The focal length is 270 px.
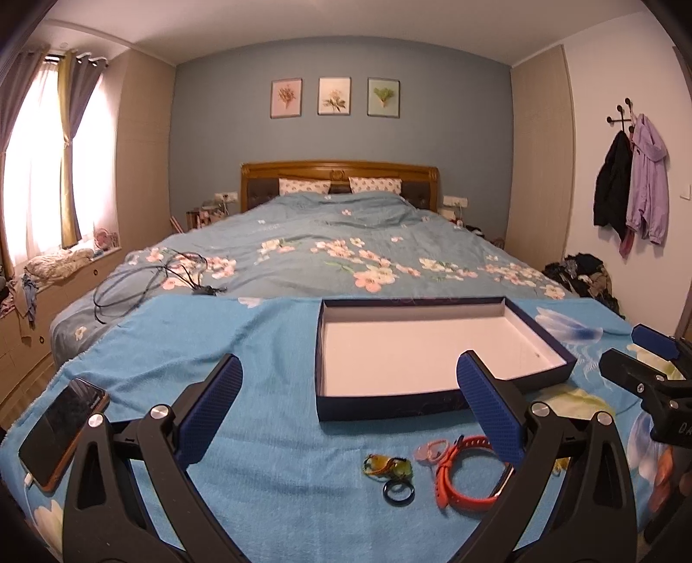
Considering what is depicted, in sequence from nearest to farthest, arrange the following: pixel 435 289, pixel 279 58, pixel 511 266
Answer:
pixel 435 289 < pixel 511 266 < pixel 279 58

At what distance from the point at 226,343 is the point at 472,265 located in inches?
36.36

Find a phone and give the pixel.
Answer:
(60, 438)

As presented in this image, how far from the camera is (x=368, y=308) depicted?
1.226ft

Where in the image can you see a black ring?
(398, 493)

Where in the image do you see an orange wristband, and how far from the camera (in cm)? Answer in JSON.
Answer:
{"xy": [444, 476], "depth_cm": 14.0}

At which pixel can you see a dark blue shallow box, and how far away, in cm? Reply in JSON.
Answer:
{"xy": [389, 407], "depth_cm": 20.0}

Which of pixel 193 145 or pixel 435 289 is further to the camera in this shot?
pixel 193 145

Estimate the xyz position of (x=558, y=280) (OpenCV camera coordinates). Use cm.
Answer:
(138.5, 1.0, 136.0)

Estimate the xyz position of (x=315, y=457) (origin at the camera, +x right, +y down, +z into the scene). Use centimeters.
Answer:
(-2.5, 13.6, 16.9)

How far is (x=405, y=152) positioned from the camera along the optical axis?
2.20m

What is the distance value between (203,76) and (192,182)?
119.6cm

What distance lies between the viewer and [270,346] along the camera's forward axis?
0.30 metres

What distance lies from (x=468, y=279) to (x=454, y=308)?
449 millimetres

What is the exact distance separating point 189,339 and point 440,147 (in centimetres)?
252.1

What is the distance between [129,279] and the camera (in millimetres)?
663

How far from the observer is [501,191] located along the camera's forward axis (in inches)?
90.30

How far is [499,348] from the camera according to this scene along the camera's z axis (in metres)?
0.30

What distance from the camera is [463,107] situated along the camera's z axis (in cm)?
200.4

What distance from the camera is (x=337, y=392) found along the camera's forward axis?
0.793 ft

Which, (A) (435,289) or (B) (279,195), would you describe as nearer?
(A) (435,289)
